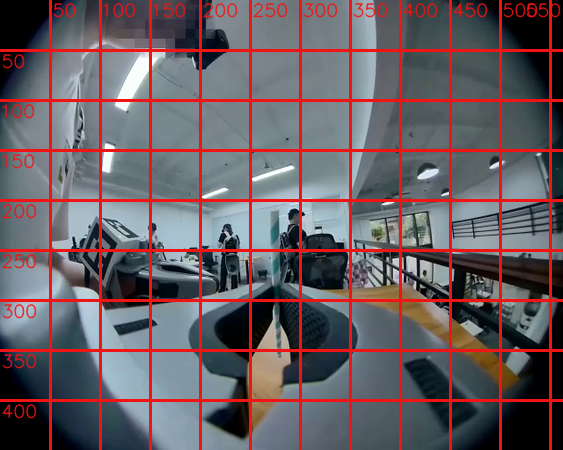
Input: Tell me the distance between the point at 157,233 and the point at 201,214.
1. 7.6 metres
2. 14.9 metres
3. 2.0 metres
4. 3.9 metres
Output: 3
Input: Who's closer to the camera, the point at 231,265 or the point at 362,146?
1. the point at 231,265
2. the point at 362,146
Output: 2
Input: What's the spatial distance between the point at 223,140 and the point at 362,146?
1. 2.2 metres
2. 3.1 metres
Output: 2
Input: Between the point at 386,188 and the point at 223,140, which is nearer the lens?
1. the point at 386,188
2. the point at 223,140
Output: 2
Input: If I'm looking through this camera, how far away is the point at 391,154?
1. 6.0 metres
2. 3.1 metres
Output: 2
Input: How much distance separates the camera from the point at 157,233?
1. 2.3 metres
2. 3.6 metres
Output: 2
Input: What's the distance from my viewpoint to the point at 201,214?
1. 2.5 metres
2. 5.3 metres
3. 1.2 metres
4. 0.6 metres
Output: 2
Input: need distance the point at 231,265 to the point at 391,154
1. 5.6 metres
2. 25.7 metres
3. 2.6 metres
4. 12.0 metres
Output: 1
